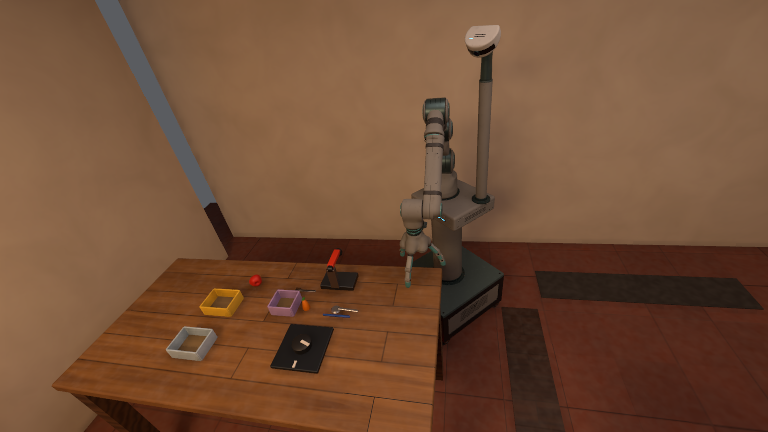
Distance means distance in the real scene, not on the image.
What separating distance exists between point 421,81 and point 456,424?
1.947 metres

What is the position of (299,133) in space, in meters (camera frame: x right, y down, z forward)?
(-0.630, -0.615, 2.492)

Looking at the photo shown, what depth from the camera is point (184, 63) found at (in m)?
2.341

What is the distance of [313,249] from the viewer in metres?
2.957

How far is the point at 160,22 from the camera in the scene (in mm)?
2207

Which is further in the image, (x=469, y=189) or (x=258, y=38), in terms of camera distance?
(x=258, y=38)

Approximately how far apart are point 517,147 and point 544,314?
1.098m

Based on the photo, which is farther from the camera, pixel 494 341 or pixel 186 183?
pixel 186 183

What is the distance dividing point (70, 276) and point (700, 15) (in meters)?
3.557

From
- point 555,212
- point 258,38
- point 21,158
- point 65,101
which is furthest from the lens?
point 555,212

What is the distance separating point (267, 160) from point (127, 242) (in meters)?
1.084

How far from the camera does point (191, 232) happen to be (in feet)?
8.596

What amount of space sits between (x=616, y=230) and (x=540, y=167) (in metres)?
0.797

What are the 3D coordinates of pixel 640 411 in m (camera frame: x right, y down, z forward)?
(1.233, 0.940, 1.606)

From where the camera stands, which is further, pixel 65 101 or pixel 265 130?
pixel 265 130

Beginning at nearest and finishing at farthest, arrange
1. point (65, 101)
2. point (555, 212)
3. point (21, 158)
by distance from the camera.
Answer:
1. point (21, 158)
2. point (65, 101)
3. point (555, 212)

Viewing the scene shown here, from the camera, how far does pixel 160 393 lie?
1151 millimetres

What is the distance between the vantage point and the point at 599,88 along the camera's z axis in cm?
195.5

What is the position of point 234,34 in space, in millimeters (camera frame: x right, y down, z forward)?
(-968, -1175, 2163)

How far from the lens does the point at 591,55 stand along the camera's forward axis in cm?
186.8

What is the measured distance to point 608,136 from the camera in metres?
2.099

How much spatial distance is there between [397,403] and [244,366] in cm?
56.9

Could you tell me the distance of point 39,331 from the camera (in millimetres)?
1677
